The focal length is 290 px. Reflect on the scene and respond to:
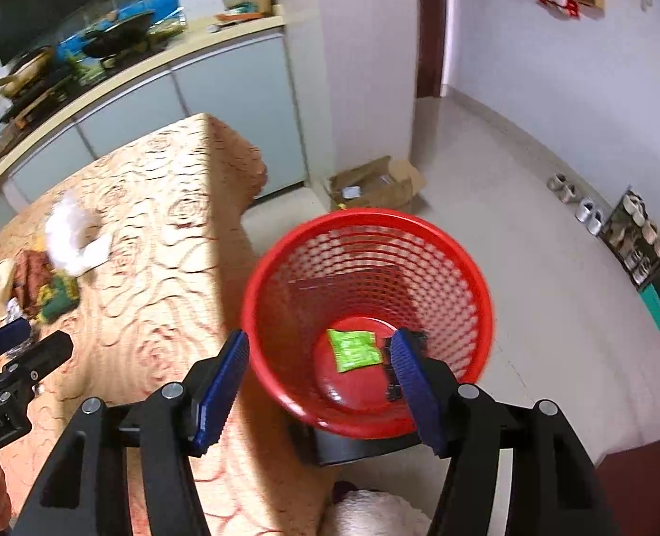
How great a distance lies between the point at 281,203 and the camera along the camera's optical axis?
4.143 feet

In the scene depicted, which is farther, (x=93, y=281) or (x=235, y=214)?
(x=235, y=214)

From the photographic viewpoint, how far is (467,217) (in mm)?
1147

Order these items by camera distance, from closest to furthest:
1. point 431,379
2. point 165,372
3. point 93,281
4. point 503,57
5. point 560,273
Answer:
point 431,379, point 165,372, point 93,281, point 560,273, point 503,57

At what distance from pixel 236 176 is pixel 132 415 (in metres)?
0.597

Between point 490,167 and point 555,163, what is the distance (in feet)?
1.659

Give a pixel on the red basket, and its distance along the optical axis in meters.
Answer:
(470,270), 0.238 meters

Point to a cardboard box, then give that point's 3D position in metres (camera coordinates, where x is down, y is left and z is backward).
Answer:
(378, 182), at (-0.291, -0.168, -0.966)

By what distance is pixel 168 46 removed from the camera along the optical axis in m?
0.653

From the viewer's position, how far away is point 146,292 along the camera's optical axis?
0.241 meters

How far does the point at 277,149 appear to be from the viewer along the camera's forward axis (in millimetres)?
1064

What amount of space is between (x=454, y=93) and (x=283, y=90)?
1586mm

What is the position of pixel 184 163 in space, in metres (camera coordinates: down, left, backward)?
(-0.146, 0.203, -0.356)

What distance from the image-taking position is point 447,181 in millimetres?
1281

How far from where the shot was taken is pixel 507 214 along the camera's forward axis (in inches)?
44.99

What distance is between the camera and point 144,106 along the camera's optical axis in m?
0.677

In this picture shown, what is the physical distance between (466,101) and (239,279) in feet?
7.101

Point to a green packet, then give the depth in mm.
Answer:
[354,349], 365 mm

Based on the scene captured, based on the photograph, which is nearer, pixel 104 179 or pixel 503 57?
pixel 104 179

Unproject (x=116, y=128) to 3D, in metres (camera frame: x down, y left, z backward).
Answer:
(-0.450, 0.685, -0.672)
